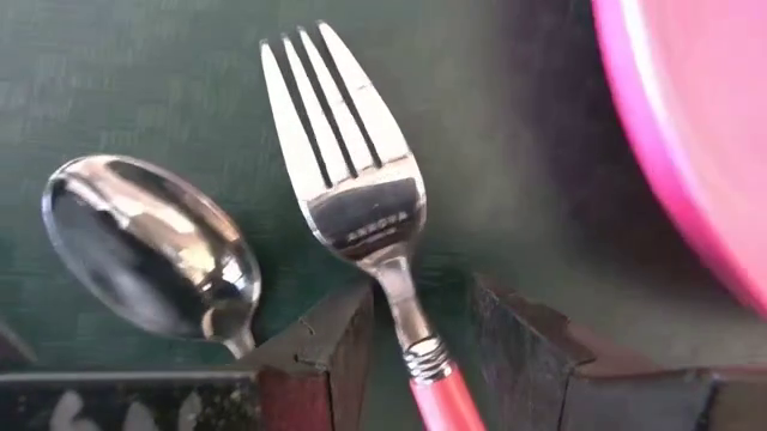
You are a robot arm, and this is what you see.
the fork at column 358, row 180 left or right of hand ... left
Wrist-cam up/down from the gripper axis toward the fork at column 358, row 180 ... up
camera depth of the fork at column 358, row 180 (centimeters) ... 10
